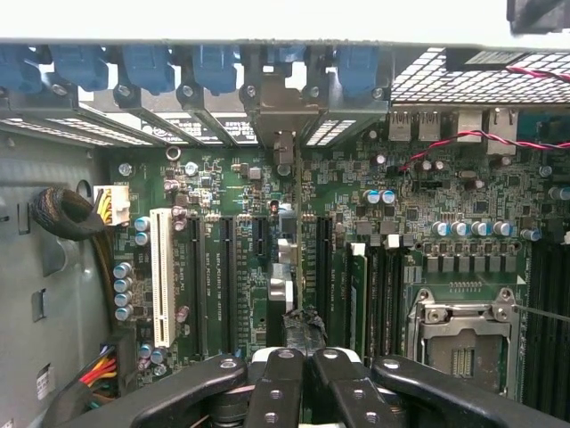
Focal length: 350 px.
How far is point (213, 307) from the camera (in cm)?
22.8
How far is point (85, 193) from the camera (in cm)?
21.0
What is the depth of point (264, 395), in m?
0.085
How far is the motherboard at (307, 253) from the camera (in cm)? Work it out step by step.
Physical size ≈ 27.3 cm
Endpoints: (115, 247), (531, 262)
Size in the image = √((531 - 115)² + (262 - 247)²) = 416 px
Depth = focal length · physical size / size in the image = 350 · 27.3 / 416 = 23.0 cm
